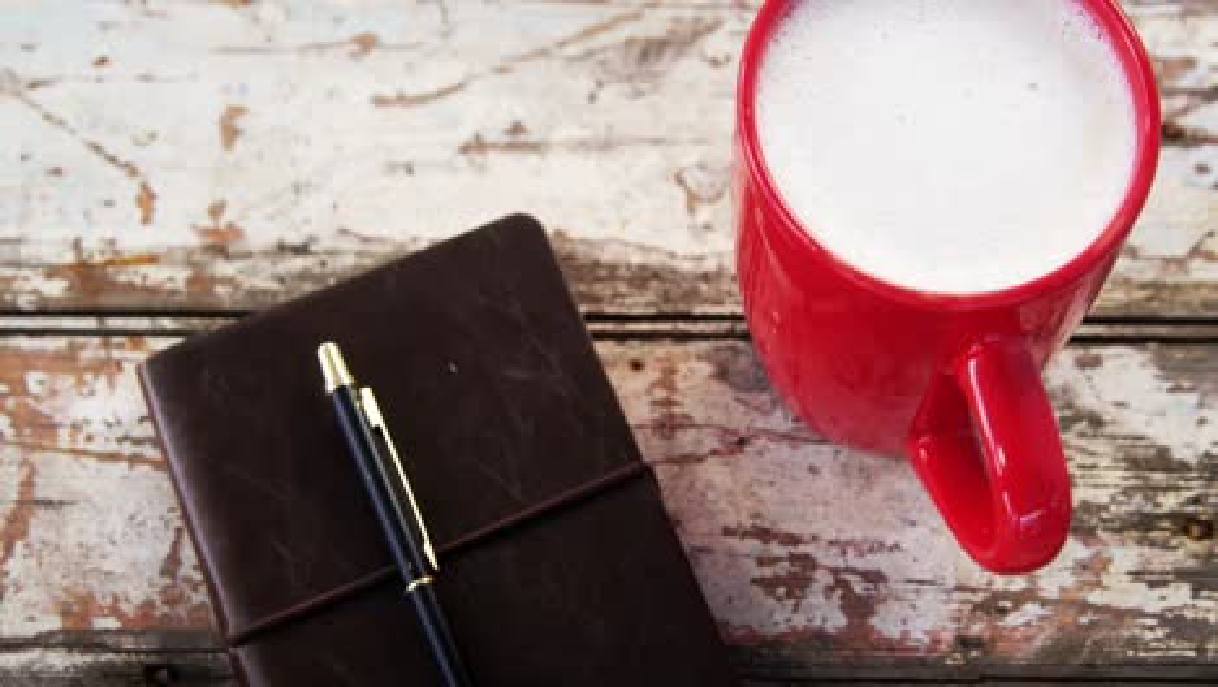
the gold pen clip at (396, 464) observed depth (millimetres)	440
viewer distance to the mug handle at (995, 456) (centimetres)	38.0
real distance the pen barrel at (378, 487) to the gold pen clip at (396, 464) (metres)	0.007
